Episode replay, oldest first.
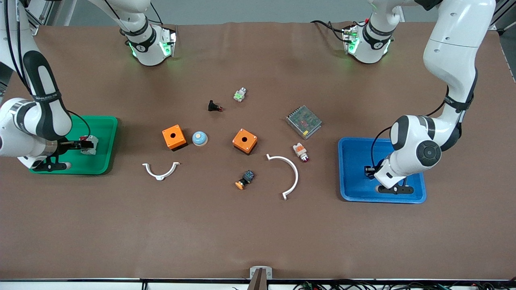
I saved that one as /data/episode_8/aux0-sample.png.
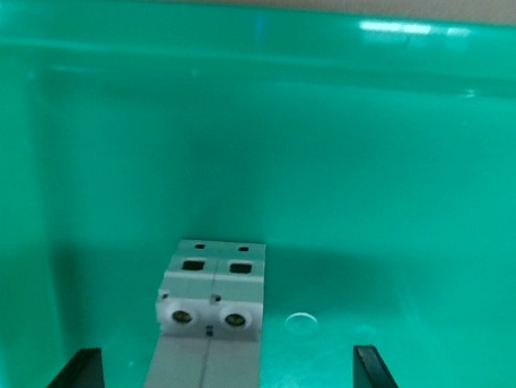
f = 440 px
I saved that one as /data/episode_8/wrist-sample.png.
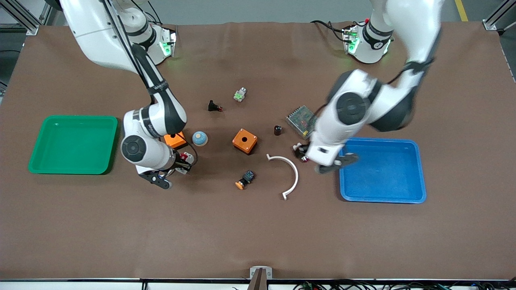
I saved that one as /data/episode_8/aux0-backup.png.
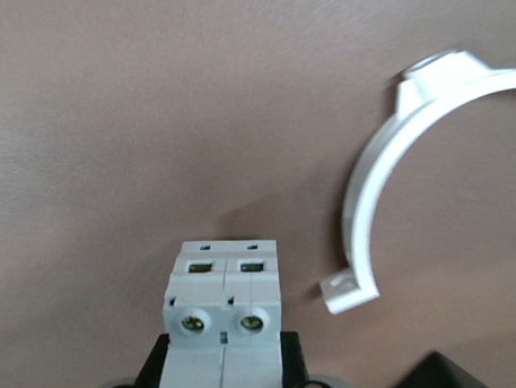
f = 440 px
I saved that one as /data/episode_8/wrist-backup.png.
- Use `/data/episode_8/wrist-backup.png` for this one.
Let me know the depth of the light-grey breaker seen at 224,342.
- 133 mm.
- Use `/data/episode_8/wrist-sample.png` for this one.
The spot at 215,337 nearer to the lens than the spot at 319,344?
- Yes.
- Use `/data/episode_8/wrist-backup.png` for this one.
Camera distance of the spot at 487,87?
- 155 mm.
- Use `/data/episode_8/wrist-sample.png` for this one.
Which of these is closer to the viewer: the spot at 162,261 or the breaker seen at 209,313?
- The breaker seen at 209,313.
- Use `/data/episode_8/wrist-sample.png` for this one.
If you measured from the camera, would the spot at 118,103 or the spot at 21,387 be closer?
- The spot at 118,103.
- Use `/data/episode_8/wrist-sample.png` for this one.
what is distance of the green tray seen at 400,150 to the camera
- 161 mm.
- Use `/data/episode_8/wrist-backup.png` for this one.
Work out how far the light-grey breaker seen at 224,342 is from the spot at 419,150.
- 108 mm.
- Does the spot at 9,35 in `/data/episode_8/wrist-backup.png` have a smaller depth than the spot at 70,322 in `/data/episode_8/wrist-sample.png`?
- Yes.
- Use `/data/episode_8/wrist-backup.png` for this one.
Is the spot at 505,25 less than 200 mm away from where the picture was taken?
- Yes.
